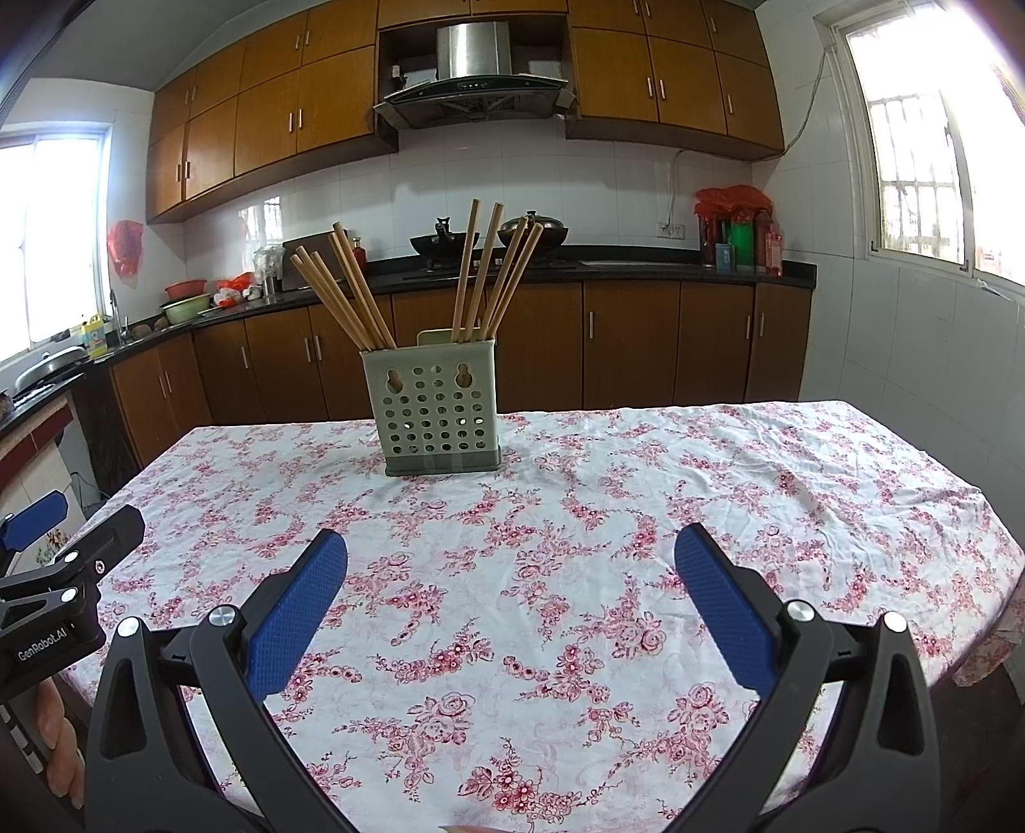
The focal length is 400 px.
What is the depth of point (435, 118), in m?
1.488
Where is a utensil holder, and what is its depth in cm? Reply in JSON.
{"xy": [432, 391], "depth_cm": 37.3}
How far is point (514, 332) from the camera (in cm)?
148.8
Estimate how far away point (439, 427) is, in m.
0.391
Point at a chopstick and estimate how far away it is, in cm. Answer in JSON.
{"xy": [457, 328], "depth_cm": 34.8}
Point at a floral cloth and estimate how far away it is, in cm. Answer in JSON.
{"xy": [514, 660], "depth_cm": 20.6}
